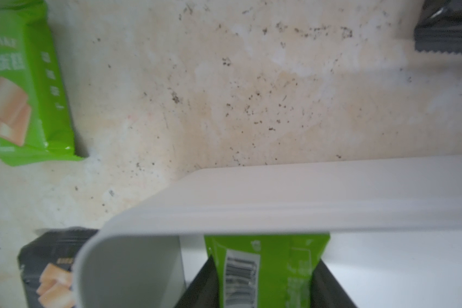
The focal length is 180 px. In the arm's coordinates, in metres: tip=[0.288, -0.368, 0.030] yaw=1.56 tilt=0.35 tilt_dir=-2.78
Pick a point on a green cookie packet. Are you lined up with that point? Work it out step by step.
Green cookie packet: pixel (273, 250)
Spot straight below the gripper: (255, 252)
Error right in the picture ≈ 0.011 m
Error up in the picture ≈ 0.019 m
Picture right, in the arm's axes = (cos(yaw), sin(yaw)) = (cos(1.56), sin(1.56)) = (0.011, 1.000)
Picture up, in the arm's axes = (-sin(yaw), cos(yaw)) = (-1.000, 0.011)
Move = error right · picture right + error up · picture up = 0.011 · (0.011, 1.000) + 0.019 · (-1.000, 0.011) = (-0.019, 0.011) m
New position = tip + move = (0.288, -0.368) + (-0.019, 0.011) = (0.269, -0.357) m
Length of the move = √((-0.019)² + 0.011²) = 0.022 m
Lined up (within 0.02 m)? 0.022 ≥ 0.02, so no
